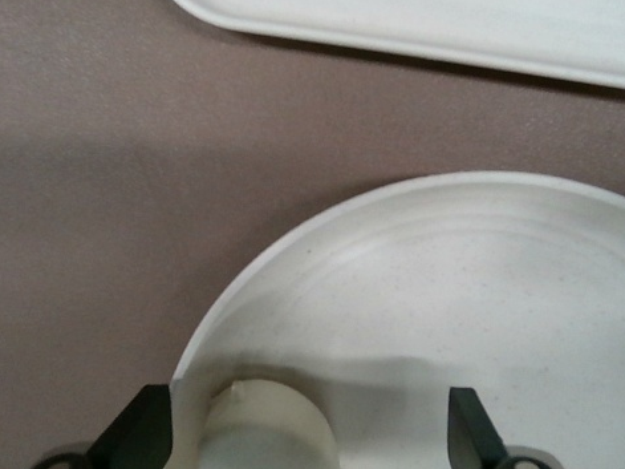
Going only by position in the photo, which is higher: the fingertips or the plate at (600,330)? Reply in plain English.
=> In the photo, the plate at (600,330) appears higher than the fingertips.
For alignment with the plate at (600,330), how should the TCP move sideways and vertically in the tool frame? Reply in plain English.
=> 0.094 m to the right and 0.028 m up should do it.
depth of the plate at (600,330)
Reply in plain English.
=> 0.166 m or so.
